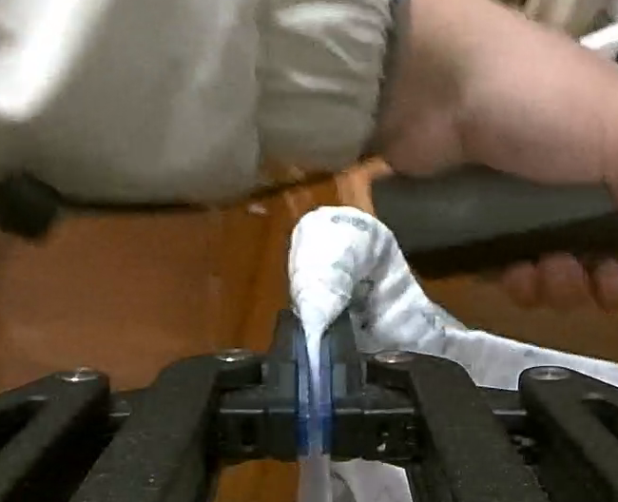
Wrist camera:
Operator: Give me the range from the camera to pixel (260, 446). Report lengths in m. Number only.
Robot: 0.094
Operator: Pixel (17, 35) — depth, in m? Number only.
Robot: 0.194
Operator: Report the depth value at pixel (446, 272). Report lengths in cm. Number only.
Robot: 26.9
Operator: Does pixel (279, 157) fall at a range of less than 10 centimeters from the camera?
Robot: no
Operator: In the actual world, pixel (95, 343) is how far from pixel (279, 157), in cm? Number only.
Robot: 108.5
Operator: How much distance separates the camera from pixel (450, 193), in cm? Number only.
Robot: 25.6
